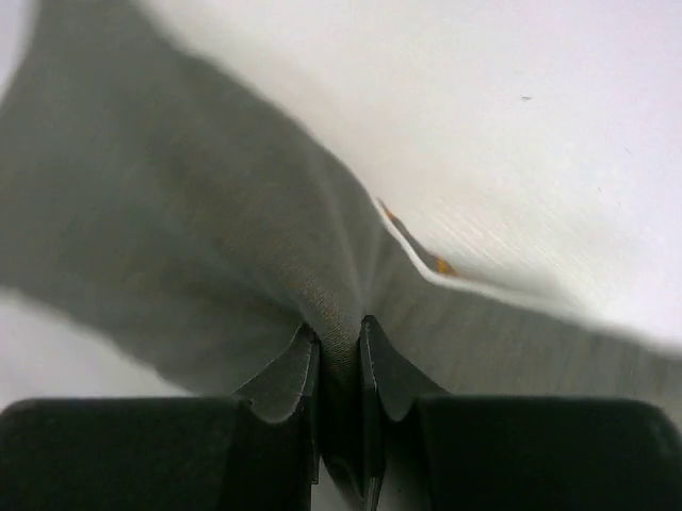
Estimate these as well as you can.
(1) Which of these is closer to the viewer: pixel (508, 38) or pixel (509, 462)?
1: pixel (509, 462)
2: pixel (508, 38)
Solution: 1
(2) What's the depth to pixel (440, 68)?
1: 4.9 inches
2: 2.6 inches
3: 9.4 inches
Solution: 3
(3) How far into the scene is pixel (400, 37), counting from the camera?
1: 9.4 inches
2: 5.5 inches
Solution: 1
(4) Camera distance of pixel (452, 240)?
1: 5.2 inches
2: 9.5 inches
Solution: 2
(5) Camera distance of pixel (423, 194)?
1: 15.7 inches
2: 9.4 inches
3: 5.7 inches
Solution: 2
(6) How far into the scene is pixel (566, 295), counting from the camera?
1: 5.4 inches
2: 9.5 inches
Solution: 2
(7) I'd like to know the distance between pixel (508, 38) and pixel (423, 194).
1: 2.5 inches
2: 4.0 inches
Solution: 2
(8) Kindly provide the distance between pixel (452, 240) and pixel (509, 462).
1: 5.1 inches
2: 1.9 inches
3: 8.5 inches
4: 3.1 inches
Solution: 3
